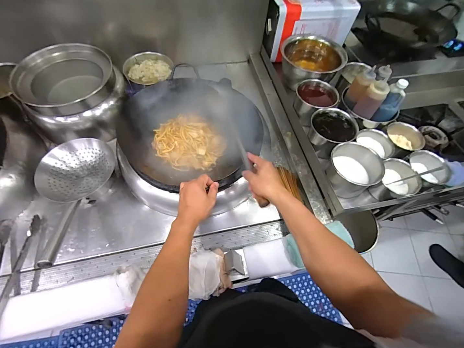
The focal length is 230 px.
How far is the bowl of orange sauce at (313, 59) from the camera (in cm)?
96.0
